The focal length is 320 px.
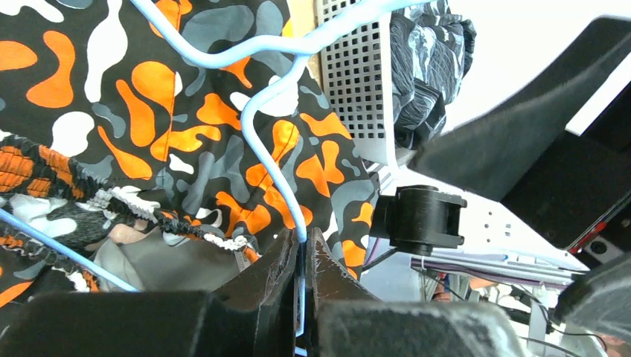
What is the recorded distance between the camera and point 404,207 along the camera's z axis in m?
0.403

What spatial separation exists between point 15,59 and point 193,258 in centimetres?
14.9

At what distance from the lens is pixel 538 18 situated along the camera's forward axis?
1.710ft

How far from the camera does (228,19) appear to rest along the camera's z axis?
0.210 metres

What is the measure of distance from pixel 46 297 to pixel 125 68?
0.660 ft

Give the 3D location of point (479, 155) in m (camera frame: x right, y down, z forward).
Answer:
(0.074, -0.012, 0.149)

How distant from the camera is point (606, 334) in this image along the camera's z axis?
9.0 cm

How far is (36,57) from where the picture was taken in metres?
0.164

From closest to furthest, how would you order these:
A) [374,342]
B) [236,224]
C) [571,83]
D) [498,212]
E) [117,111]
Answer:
[374,342], [571,83], [117,111], [236,224], [498,212]

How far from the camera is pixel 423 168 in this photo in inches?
5.54

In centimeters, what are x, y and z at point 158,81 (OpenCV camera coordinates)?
(-10.6, -6.6, 20.8)

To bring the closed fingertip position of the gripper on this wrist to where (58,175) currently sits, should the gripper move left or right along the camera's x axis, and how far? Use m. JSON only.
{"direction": "left", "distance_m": 0.121}

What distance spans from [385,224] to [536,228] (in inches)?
10.56

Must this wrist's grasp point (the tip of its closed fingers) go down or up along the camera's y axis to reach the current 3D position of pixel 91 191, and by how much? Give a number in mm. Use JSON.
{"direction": "up", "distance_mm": 20}

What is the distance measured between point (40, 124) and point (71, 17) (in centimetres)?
6.0

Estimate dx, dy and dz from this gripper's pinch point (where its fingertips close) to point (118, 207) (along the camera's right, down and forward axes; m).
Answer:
(-0.111, -0.010, 0.038)

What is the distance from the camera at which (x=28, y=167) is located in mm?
147

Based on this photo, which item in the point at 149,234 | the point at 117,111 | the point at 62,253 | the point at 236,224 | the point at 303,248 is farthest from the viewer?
the point at 236,224

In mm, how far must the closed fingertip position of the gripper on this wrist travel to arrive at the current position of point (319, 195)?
129

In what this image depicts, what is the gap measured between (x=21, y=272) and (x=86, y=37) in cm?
12.9

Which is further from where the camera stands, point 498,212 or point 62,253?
point 498,212

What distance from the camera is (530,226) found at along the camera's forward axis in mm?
167

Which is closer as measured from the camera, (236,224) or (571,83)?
(571,83)

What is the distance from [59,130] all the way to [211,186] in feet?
0.345

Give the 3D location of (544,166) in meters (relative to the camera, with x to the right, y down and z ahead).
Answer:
(0.118, -0.008, 0.166)

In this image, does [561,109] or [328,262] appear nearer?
[328,262]

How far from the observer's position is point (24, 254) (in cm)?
15.4
